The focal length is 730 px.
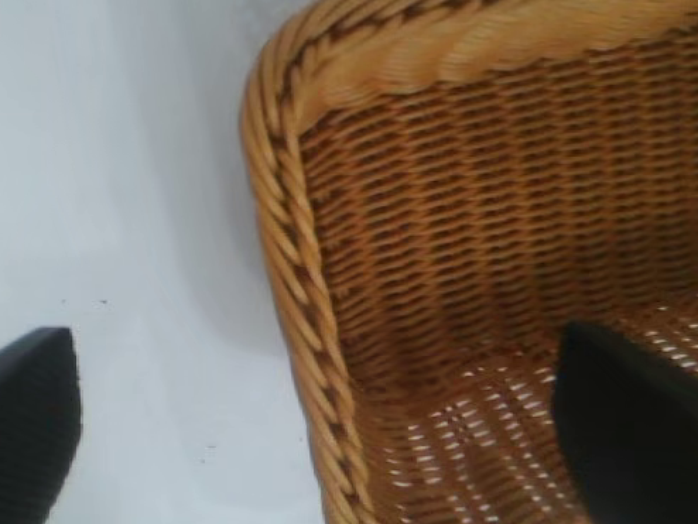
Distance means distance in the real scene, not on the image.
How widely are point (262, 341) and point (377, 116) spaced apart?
10.4 centimetres

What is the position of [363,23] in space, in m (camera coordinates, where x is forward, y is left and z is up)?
(0.180, -0.004, 0.060)

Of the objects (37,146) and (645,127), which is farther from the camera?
(645,127)

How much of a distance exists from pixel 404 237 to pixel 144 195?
102 millimetres

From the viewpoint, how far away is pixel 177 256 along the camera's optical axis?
0.933ft

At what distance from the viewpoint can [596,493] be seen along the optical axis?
0.11m

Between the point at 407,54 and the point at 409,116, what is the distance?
55 millimetres

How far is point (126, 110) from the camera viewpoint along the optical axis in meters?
0.27

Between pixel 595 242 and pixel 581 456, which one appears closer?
pixel 581 456

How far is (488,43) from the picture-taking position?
240 mm

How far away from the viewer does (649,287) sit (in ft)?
1.11

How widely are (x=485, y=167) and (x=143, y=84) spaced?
0.14 meters

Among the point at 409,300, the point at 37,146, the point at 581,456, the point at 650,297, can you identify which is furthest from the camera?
the point at 650,297

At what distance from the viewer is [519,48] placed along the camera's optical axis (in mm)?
265

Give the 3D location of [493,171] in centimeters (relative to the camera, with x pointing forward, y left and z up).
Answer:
(29.6, -5.9, 3.7)

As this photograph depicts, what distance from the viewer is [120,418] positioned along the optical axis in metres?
0.29

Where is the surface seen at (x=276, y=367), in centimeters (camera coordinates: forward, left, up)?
(30.8, 3.1, -4.4)

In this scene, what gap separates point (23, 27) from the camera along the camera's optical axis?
0.25 meters

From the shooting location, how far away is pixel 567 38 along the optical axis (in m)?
0.28

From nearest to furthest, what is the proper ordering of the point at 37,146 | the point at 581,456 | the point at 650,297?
the point at 581,456 → the point at 37,146 → the point at 650,297

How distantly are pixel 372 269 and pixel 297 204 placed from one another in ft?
0.35

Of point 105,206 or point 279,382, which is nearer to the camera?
point 105,206

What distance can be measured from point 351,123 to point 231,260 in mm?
74
